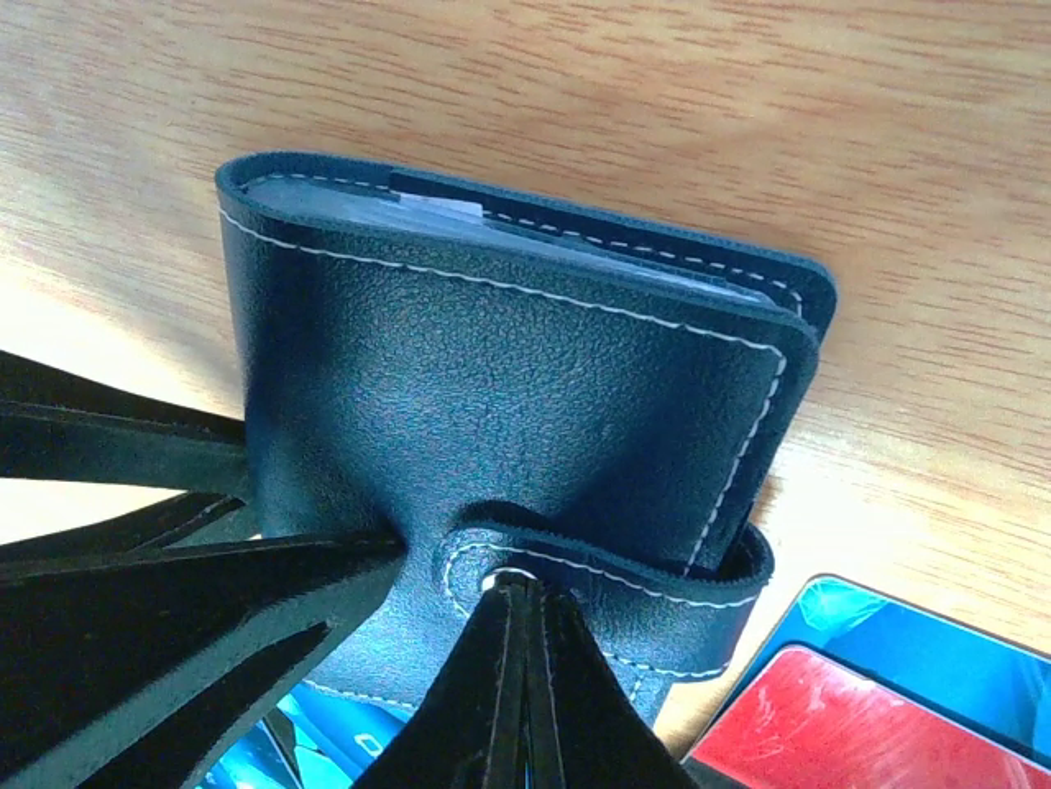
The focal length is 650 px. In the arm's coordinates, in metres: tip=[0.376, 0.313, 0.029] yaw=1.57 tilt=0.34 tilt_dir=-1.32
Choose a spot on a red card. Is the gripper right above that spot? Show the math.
Red card: at (815, 727)
Where the gripper would land: (562, 532)
Gap right in the picture ≈ 0.047 m
Gap up in the picture ≈ -0.032 m
Picture right, in the arm's axes = (cos(yaw), sin(yaw)) = (cos(1.57), sin(1.57)) = (0.001, 1.000)
Picture up, in the arm's axes = (-sin(yaw), cos(yaw)) = (-1.000, 0.001)
Move = gap right × picture right + gap up × picture up = 0.047 × (0.001, 1.000) + (-0.032) × (-1.000, 0.001) = (0.032, 0.047) m
Goal = tip + move = (0.376, 0.313) + (0.032, 0.047) = (0.408, 0.360) m
Distance to move = √(0.032² + 0.047²) = 0.057 m
Lined up (within 0.02 m)? 0.057 ≥ 0.02, so no
